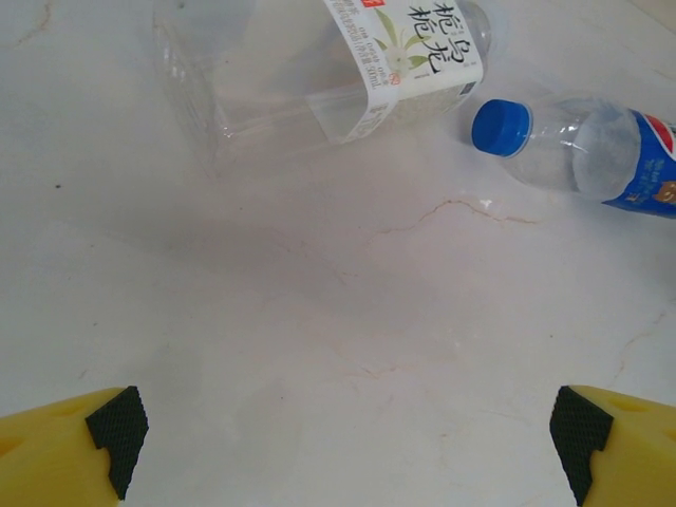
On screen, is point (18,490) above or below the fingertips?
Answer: below
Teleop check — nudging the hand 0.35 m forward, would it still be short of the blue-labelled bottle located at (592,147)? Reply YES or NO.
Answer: NO
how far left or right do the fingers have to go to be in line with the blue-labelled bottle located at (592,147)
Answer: 0.145 m right
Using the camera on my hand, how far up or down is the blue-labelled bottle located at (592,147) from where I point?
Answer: 0.024 m up
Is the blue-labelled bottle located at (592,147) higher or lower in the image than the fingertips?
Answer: higher
